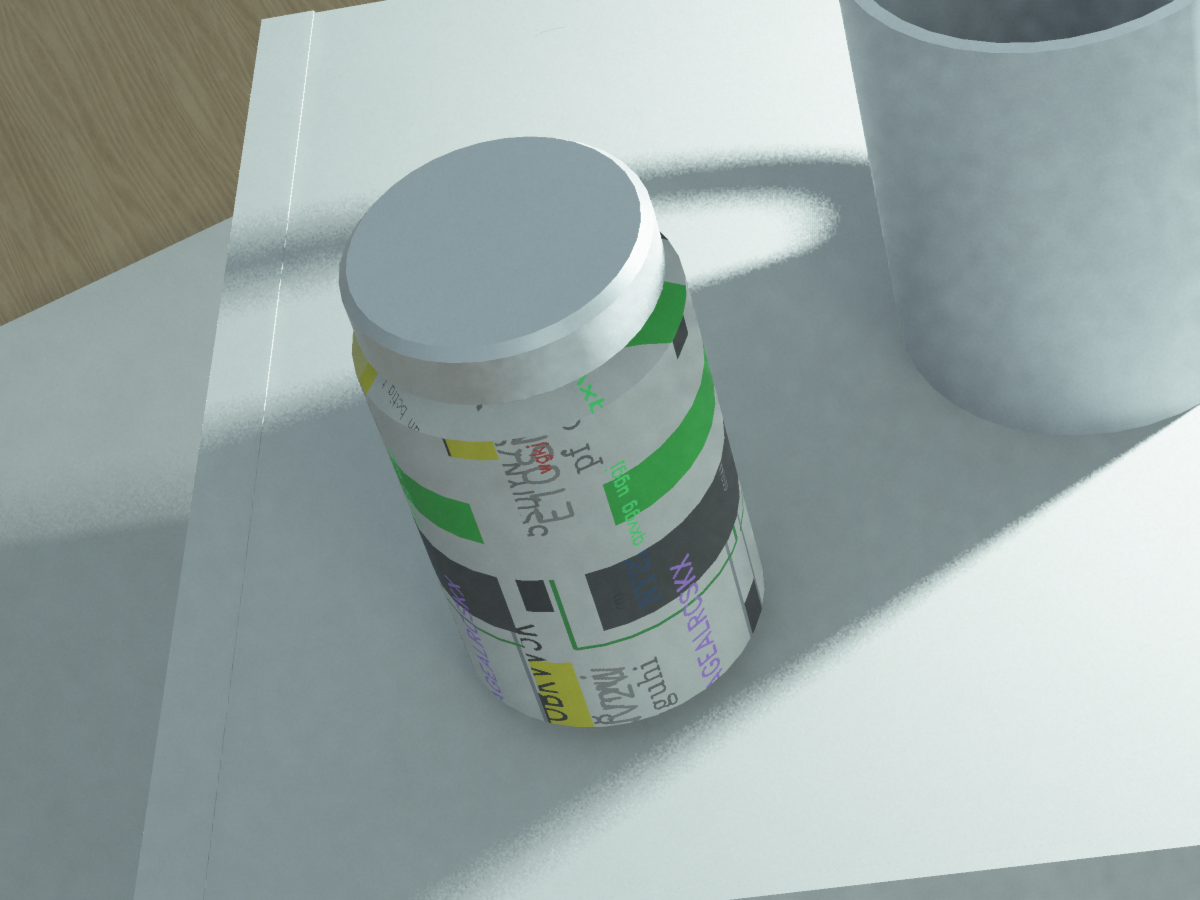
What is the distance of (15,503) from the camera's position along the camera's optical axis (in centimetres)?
132.1

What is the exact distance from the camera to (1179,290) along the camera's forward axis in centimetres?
55.6

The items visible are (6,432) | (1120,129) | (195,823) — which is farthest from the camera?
(6,432)

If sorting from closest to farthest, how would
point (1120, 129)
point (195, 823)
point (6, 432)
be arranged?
point (1120, 129), point (195, 823), point (6, 432)

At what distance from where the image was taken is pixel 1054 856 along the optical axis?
1.684ft

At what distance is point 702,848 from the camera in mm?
532

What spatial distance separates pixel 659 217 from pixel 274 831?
0.190m

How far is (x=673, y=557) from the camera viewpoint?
0.522 metres

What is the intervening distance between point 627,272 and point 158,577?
0.817 meters

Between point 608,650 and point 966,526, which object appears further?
point 966,526

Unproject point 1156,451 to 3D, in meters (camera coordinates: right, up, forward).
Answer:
(0.120, 0.000, 0.576)

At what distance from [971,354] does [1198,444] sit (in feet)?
0.171

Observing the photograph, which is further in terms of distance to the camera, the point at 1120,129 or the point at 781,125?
the point at 781,125

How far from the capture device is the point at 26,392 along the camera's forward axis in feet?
4.511

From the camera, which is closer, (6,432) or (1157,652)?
(1157,652)

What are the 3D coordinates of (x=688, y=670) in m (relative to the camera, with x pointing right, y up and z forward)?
(0.018, -0.045, 0.544)

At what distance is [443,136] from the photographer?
70.1 centimetres

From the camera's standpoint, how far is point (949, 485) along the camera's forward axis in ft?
1.910

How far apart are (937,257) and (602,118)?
0.153 m

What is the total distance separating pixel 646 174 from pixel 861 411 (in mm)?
104

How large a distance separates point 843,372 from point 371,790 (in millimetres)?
146

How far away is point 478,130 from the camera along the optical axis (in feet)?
2.294

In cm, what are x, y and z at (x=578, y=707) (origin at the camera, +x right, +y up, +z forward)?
(-0.4, -5.2, 54.6)
